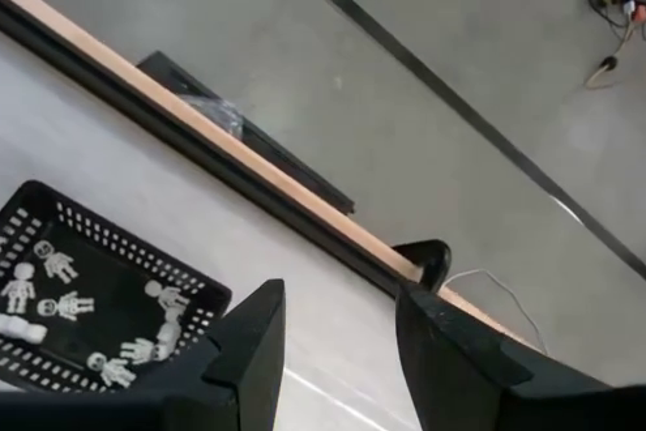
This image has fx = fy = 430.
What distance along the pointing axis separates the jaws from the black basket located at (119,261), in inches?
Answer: 8.1in
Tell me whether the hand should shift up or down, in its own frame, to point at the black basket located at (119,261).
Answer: Down
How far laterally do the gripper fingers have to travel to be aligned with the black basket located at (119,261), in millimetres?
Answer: Left: 159mm
